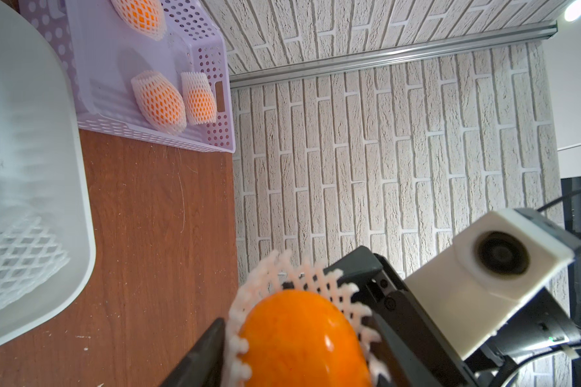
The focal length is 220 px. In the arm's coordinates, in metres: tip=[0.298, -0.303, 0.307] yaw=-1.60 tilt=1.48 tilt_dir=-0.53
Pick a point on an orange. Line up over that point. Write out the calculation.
Orange: at (300, 334)
Spot straight below the gripper: (299, 322)
Error right in the picture ≈ -0.021 m
Error up in the picture ≈ -0.006 m
Picture right, in the arm's axes = (cos(yaw), sin(yaw)) = (cos(-1.60), sin(-1.60)) = (-0.029, -1.000)
Picture up, in the arm's axes = (-sin(yaw), cos(yaw)) = (1.000, -0.029)
Move = error right × picture right + error up × picture up = -0.021 × (-0.029, -1.000) + (-0.006) × (1.000, -0.029) = (-0.005, 0.021) m
Goal = tip + move = (0.298, -0.303) + (-0.005, 0.021) = (0.293, -0.282) m
Length of the move = √((-0.005)² + 0.021²) = 0.022 m
Lined up before moving (within 0.02 m)? 0.022 ≥ 0.02, so no
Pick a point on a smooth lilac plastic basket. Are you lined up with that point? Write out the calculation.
Smooth lilac plastic basket: at (105, 53)
Spot straight below the gripper: (299, 322)
Error right in the picture ≈ -0.011 m
Error up in the picture ≈ 0.326 m
Picture right, in the arm's axes = (cos(yaw), sin(yaw)) = (cos(-1.60), sin(-1.60)) = (-0.029, -1.000)
Picture up, in the arm's axes = (-sin(yaw), cos(yaw)) = (1.000, -0.029)
Move = error right × picture right + error up × picture up = -0.011 × (-0.029, -1.000) + 0.326 × (1.000, -0.029) = (0.326, 0.002) m
Goal = tip + move = (0.298, -0.303) + (0.326, 0.002) = (0.624, -0.301) m
Length of the move = √(0.326² + 0.002²) = 0.326 m
Lined up (within 0.02 m)? 0.326 ≥ 0.02, so no
